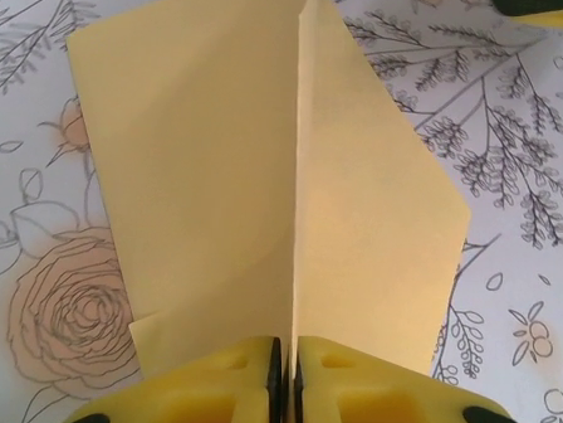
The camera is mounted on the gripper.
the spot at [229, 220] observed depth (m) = 0.127
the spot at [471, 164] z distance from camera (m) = 0.150
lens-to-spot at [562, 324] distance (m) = 0.130
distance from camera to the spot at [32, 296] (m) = 0.118
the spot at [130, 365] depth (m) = 0.114
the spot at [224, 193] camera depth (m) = 0.129
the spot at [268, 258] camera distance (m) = 0.123
